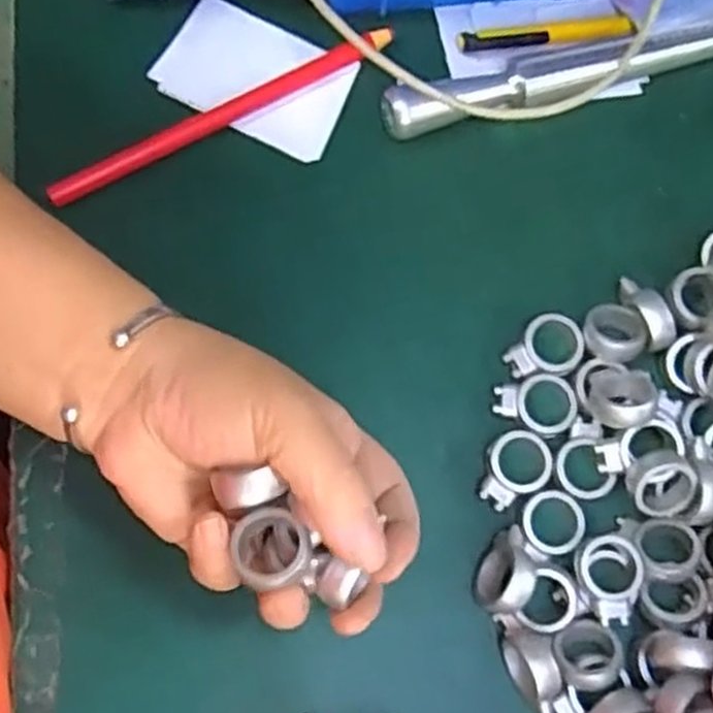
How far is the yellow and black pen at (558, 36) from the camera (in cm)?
38.2
